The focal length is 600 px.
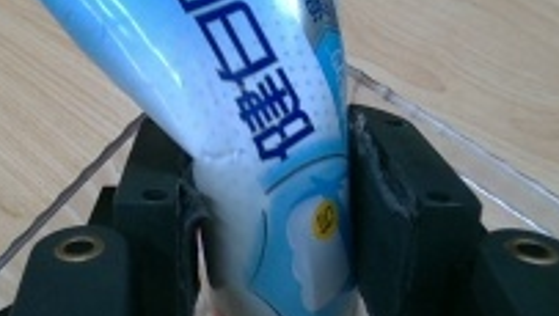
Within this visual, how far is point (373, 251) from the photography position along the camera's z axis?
88 millimetres

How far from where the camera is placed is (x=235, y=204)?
0.085 m

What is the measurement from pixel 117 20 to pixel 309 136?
3.1 cm

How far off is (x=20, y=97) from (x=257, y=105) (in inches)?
7.97

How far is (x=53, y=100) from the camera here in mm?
252

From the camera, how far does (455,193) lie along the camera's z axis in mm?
79

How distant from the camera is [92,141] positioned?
242 mm

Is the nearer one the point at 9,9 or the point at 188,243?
the point at 188,243

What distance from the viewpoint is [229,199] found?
0.085m

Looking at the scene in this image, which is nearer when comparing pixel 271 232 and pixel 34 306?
pixel 34 306

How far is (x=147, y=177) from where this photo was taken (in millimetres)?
81

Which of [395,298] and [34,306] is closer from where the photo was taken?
[34,306]

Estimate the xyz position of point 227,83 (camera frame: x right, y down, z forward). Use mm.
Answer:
(-7, -10, 82)

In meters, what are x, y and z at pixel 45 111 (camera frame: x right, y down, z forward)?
(-0.101, -0.020, 0.248)

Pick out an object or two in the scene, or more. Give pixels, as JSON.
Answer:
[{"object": "clear plastic box", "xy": [516, 182]}]

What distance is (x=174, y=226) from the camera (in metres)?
0.076

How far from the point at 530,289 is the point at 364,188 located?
1.11 inches

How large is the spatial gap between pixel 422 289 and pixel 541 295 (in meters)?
0.016
